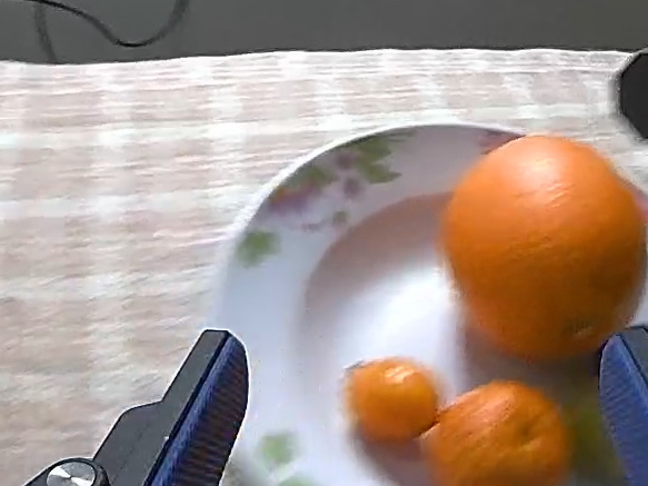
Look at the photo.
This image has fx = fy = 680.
- The white floral plate seen at (x=336, y=276) is where the large orange seen at (x=546, y=235) has to end up. Which way does it move, left or right?
- left
- Is the large orange seen at (x=546, y=235) more than 10 cm wide?
- no
